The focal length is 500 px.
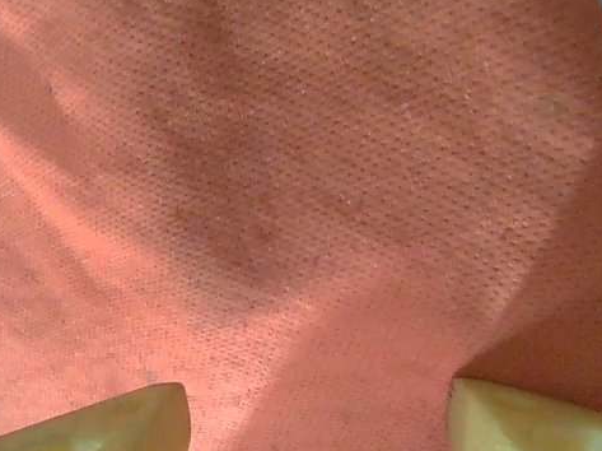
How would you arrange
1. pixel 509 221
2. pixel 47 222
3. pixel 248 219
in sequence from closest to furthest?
pixel 509 221, pixel 248 219, pixel 47 222

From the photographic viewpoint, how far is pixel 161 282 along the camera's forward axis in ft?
0.384

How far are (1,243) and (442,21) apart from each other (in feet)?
0.418

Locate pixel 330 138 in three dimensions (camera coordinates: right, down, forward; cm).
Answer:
(0.5, -1.5, 8.5)

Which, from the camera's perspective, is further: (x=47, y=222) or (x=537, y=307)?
(x=47, y=222)

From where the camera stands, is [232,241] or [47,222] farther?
[47,222]

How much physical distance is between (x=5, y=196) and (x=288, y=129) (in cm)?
8.5

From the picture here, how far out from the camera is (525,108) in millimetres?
70

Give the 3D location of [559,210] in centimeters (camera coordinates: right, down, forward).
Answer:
(3.9, -0.2, 7.4)

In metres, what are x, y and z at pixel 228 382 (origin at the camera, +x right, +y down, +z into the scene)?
(-0.018, 0.038, 0.122)

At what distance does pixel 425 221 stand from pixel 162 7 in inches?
2.33

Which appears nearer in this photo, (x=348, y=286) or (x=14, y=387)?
(x=348, y=286)

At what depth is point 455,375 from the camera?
0.094m

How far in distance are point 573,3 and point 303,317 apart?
72 millimetres

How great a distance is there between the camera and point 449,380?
95 mm

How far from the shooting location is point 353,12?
0.074 meters

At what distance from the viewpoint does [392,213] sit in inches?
3.36

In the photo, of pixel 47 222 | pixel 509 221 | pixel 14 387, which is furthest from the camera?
pixel 14 387

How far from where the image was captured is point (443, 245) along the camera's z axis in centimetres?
8.4

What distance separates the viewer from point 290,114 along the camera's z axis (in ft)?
0.283

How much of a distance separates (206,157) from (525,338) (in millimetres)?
66

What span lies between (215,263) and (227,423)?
4.8cm

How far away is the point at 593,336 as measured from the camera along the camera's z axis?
8.0cm
